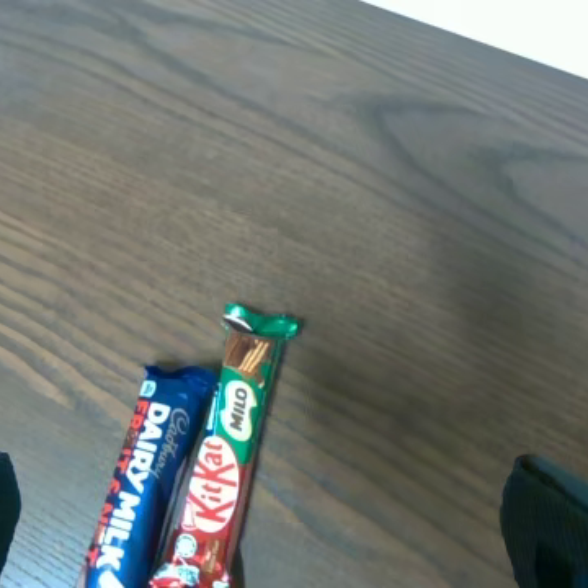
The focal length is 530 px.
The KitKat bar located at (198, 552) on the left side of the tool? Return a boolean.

True

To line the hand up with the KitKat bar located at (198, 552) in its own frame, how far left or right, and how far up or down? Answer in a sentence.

The in-plane displacement from the gripper axis to the KitKat bar located at (198, 552) amounts to 24 millimeters to the left and 131 millimeters down.

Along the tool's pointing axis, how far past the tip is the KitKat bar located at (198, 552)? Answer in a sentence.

Along the gripper's pointing direction, the KitKat bar located at (198, 552) lies ahead of the fingertips by 87 millimeters.

